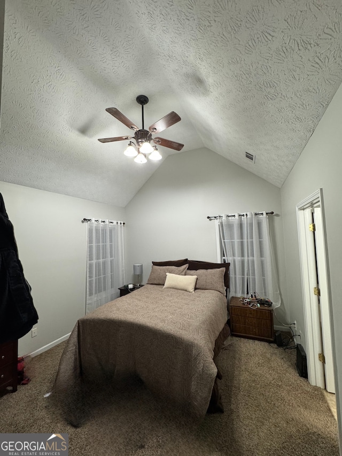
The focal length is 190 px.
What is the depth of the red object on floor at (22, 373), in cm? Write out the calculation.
Edge pixels: (22, 357), (24, 385)
Physical size ≈ 31.6 cm
Size in pixels = sqrt((24 - 22)^2 + (385 - 357)^2) = 28 px
Distance = focal length * physical size / size in pixels = 190 * 31.6 / 28 = 214.4 cm
